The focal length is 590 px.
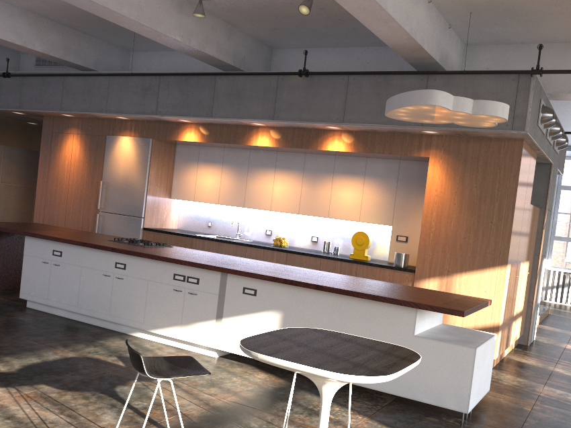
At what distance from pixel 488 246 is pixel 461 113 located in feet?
6.84

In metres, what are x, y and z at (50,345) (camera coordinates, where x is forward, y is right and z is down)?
(6.01, -2.32, 1.30)

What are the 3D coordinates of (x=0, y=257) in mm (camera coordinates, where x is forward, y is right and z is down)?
(8546, -3973, 615)

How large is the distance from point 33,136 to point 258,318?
324 inches

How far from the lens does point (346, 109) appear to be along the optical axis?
727 centimetres

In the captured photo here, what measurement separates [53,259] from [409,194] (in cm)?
456

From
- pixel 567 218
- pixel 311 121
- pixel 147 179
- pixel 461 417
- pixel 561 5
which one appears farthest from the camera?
pixel 567 218

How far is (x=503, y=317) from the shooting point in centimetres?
686

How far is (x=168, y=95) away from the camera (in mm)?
8689

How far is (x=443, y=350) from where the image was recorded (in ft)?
16.1

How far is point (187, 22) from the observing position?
7.41 metres

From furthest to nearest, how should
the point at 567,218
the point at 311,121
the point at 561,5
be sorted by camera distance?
the point at 567,218, the point at 311,121, the point at 561,5

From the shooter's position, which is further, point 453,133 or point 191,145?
point 191,145

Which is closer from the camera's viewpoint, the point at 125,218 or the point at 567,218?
the point at 125,218

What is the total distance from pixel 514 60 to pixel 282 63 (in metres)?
3.36

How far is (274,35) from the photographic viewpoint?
835cm

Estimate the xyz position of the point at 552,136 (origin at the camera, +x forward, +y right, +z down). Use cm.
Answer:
(788, 361, -105)

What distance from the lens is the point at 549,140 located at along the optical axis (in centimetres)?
772

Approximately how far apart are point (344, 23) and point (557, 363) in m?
5.17

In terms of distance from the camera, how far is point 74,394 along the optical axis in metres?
4.66

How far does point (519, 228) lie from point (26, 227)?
635 centimetres

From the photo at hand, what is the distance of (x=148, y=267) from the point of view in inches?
260

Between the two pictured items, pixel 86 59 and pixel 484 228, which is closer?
pixel 484 228
